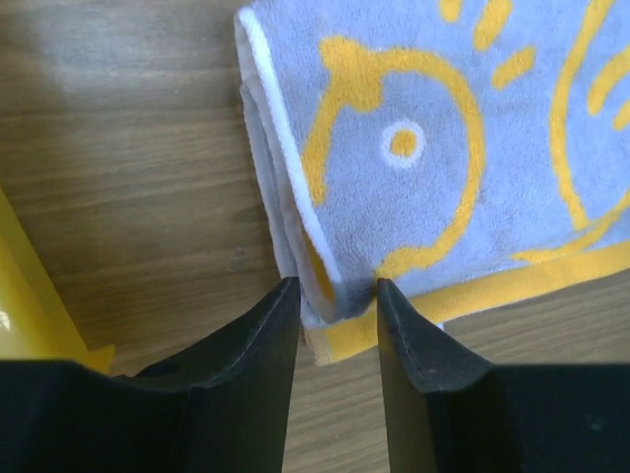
> distance camera the yellow tray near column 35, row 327
[cm] No need to be exact. Write numbers in words.
Eleven centimetres.
> With respect to the gripper, is the towel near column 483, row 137 located on the left or on the right?
Right.
> how far sideways is the yellow tray from the tool tip
[cm] No need to be exact. Write numbers in words.
Left eight centimetres.
